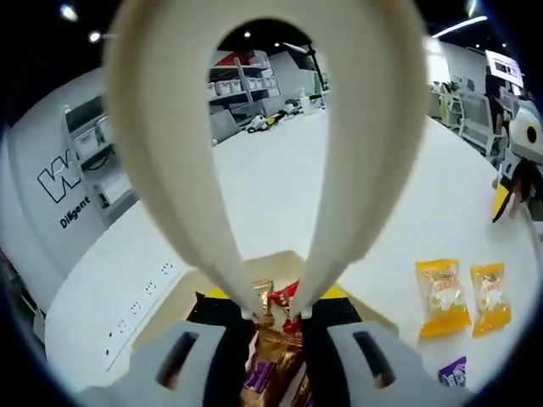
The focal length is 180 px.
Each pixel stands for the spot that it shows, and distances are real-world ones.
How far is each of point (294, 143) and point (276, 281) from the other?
0.465 m

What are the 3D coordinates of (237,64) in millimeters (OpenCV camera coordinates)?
(-709, -2570, 2523)

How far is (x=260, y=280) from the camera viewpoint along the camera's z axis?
0.511 feet

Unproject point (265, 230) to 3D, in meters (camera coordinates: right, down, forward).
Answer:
(-0.013, 0.036, 0.235)

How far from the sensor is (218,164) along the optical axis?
0.596m

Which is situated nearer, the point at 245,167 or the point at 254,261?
the point at 254,261

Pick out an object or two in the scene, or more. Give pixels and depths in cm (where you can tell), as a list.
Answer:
- gold wrapper (276, 339): 10.1 cm
- cream container (276, 259): 15.2 cm
- penguin toy (521, 162)

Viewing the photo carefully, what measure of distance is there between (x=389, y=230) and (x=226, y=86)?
3096 millimetres

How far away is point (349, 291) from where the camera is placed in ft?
0.435

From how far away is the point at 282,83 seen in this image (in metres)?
3.565

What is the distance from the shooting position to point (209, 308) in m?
0.074

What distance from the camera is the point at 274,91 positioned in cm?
353.3

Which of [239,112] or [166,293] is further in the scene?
[239,112]

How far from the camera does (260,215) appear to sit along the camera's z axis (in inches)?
10.48

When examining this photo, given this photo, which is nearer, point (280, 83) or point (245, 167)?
point (245, 167)

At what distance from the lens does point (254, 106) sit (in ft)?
9.329

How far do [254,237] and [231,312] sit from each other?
6.13 inches

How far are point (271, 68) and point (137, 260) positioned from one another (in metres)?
4.628
